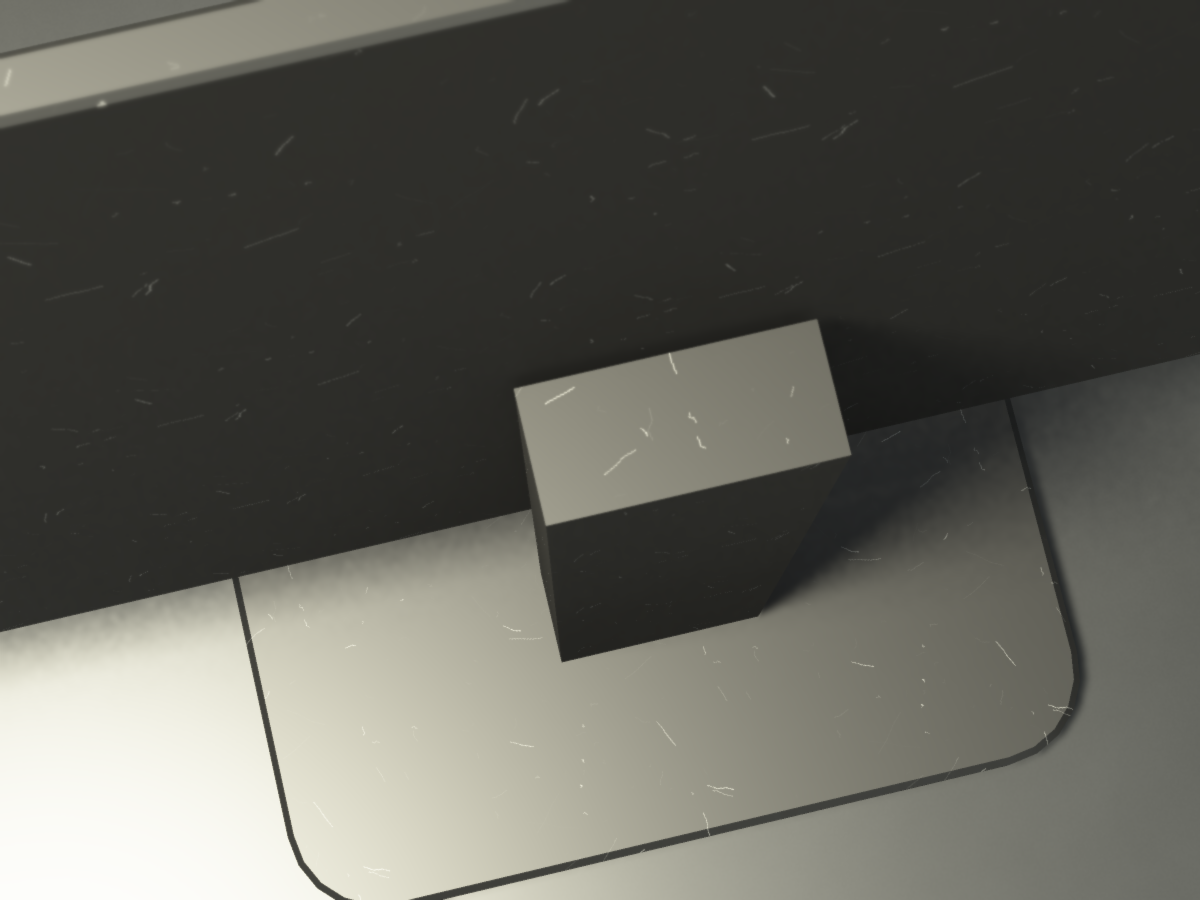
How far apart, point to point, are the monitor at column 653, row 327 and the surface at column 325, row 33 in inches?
7.3 inches
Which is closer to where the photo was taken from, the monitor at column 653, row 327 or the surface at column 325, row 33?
the surface at column 325, row 33
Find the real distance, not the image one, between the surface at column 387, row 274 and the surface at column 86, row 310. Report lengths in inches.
1.7 inches
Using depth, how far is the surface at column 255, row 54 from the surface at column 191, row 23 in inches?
0.3 inches
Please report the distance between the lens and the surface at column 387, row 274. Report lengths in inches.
15.3 inches
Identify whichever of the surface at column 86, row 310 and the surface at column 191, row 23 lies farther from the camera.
the surface at column 86, row 310
